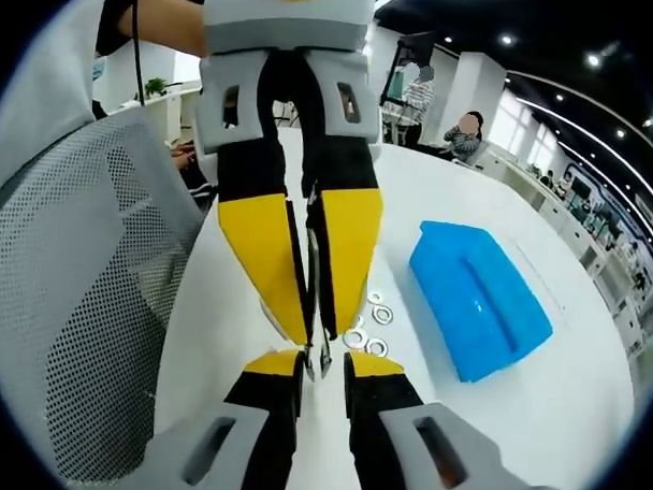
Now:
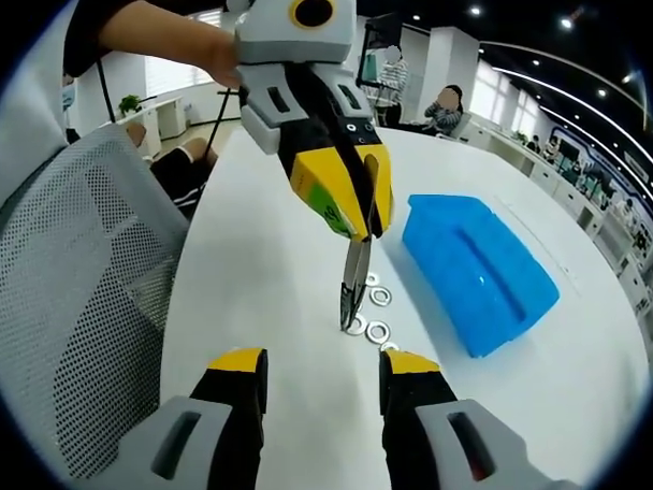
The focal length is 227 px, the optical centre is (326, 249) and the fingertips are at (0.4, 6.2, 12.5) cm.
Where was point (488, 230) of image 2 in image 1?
[491, 262]
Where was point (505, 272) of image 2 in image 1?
[503, 304]
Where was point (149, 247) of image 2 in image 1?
[159, 232]
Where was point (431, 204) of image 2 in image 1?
[439, 231]
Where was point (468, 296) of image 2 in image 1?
[465, 323]
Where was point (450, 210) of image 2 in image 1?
[457, 238]
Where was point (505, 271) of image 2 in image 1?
[503, 303]
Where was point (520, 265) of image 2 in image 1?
[518, 299]
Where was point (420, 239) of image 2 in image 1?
[425, 264]
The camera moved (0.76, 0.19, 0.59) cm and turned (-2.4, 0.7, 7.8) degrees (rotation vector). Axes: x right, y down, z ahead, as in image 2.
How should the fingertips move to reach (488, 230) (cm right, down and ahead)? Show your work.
Match in image 1: (491, 262)
Lens distortion: too large to triangulate
Estimated depth ≈ 22.9 cm
Right of the camera ≈ 20.1 cm
Down from the camera ≈ -2.3 cm
Offset = (right, down, depth) - fingertips = (20.1, -2.3, 22.9) - (0.4, 6.2, 12.5) = (19.7, -8.5, 10.4) cm
Between the fingers? no
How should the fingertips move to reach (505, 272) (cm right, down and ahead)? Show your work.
Match in image 1: (503, 304)
Lens distortion: too large to triangulate
Estimated depth ≈ 20.4 cm
Right of the camera ≈ 21.0 cm
Down from the camera ≈ 2.7 cm
Offset = (right, down, depth) - fingertips = (21.0, 2.7, 20.4) - (0.4, 6.2, 12.5) = (20.6, -3.5, 7.9) cm
Between the fingers? no
